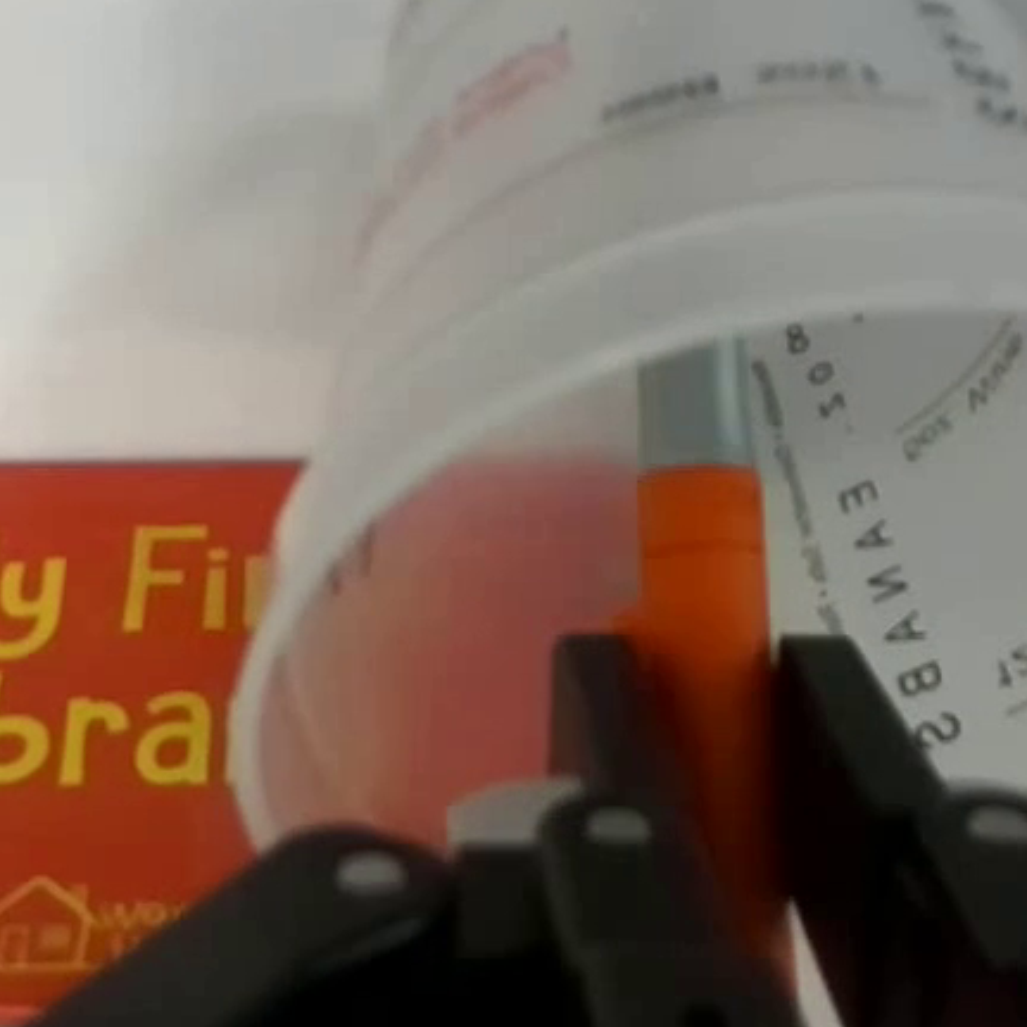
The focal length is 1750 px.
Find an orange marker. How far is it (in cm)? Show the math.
Location: (702, 545)
Edge pixels: (644, 656), (770, 651)
Span in pixels = √((770 − 644)² + (656 − 651)²) = 126 px
Actual span ≈ 1.2 cm
Distance = focal length × actual span ÷ span in pixels = 1750 × 1.2 ÷ 126 = 16.7 cm
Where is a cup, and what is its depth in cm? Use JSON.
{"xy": [681, 86], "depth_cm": 13.8}
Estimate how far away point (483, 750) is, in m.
0.18
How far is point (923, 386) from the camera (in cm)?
20.6
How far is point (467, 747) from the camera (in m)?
0.18
